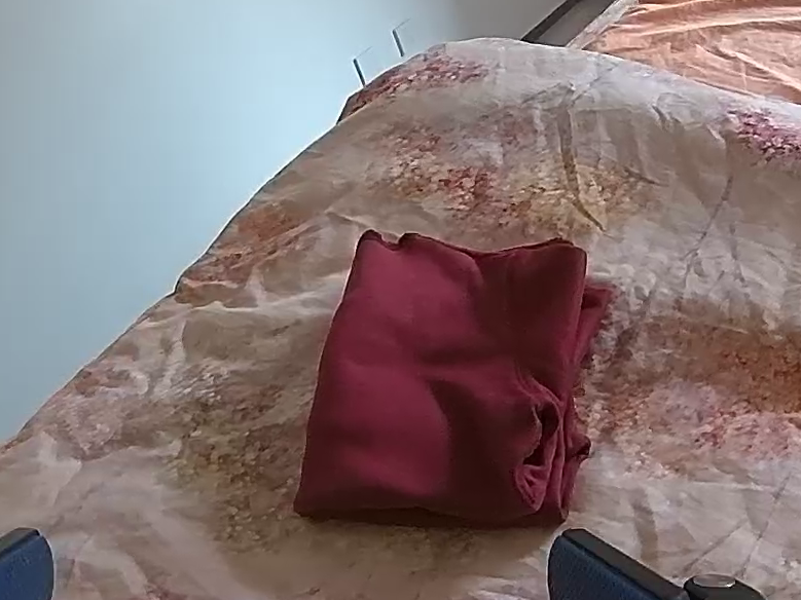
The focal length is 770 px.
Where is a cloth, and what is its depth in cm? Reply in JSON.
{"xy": [442, 411], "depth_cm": 55.0}
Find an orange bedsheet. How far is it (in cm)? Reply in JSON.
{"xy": [722, 30], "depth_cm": 103.5}
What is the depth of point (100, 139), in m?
1.55
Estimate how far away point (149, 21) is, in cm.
152.7
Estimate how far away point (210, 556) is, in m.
0.56
